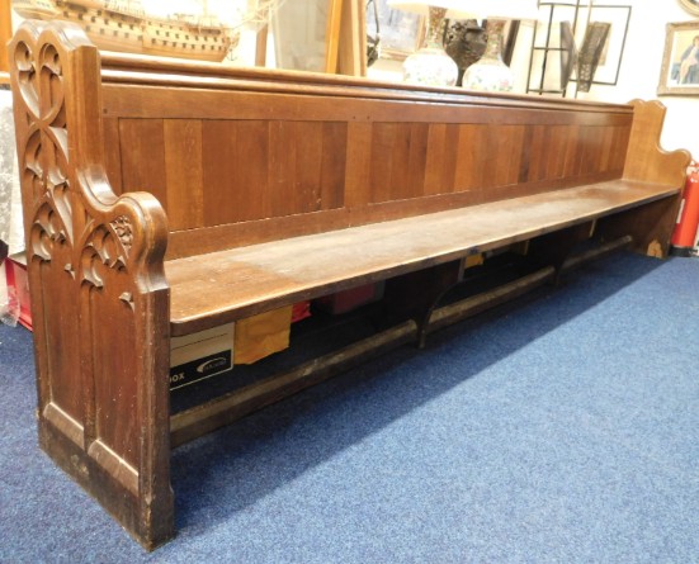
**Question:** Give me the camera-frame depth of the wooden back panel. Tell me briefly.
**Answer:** I'd say 437 centimetres.

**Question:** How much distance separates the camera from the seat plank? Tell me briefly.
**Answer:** It's 417 centimetres away.

